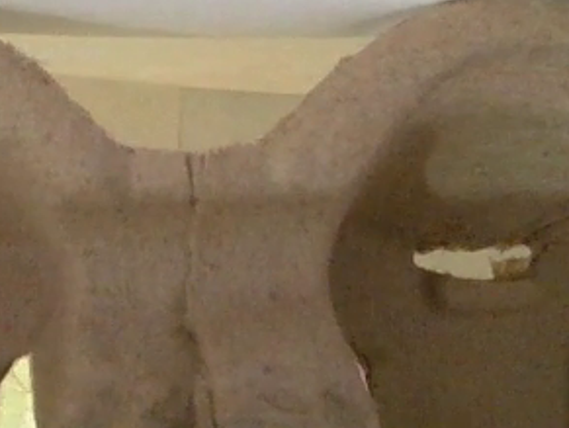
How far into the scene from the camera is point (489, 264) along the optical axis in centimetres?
11.6

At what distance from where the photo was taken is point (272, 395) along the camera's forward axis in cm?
7.0

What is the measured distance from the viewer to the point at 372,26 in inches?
3.26

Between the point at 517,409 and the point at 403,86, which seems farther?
the point at 517,409

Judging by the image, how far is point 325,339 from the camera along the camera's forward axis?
73 millimetres

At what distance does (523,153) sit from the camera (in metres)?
0.093

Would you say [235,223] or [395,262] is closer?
[235,223]

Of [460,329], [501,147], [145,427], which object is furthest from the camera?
[460,329]

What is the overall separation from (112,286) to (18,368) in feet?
0.137

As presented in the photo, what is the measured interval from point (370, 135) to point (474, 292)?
0.047 metres

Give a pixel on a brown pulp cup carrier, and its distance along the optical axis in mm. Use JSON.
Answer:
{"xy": [202, 384], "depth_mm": 69}

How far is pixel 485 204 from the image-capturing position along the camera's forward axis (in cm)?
10.4

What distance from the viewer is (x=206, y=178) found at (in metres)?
0.072

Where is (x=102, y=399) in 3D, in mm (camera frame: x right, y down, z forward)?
(-17, 17, 69)

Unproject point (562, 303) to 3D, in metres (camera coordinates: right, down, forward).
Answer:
(0.040, 0.013, 0.118)

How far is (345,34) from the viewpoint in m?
0.085
